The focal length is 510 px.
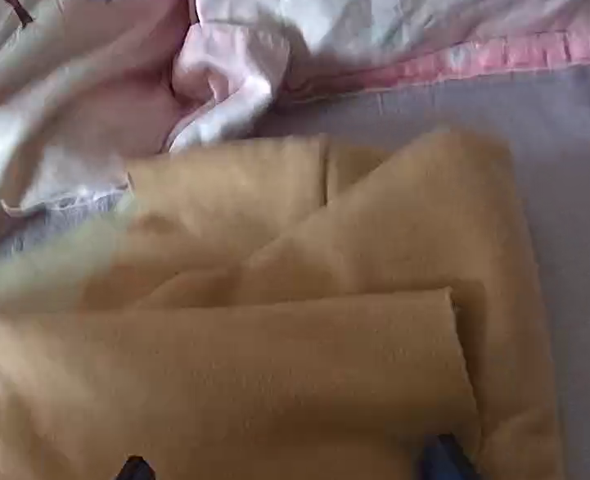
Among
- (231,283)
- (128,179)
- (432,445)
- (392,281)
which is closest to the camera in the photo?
(432,445)

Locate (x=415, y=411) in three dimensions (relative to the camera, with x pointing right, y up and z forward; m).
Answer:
(0.028, -0.039, 0.109)

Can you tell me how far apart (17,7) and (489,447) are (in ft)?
0.816

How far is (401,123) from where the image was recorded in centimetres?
21.1

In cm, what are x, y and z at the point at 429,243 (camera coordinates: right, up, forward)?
(3.7, 0.0, 13.5)

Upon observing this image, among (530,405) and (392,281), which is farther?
(392,281)

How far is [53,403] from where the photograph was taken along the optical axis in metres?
0.137

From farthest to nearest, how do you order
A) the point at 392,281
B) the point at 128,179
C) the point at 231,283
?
the point at 128,179 → the point at 231,283 → the point at 392,281

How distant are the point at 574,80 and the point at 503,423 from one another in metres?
0.178

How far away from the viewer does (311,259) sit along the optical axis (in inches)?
5.85

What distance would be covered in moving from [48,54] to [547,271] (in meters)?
0.222

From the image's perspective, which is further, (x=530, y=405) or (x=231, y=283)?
(x=231, y=283)

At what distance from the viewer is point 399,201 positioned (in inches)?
5.65

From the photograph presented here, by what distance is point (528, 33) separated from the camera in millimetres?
204

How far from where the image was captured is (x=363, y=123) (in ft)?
0.717

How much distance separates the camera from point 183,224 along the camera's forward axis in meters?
0.196

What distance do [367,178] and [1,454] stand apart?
0.152 m

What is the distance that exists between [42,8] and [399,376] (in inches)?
8.44

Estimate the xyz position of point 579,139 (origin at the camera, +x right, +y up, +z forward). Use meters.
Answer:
(0.114, 0.046, 0.178)

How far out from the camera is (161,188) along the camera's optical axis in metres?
0.209

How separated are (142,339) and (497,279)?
9.8 cm

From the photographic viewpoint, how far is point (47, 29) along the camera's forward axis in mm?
198
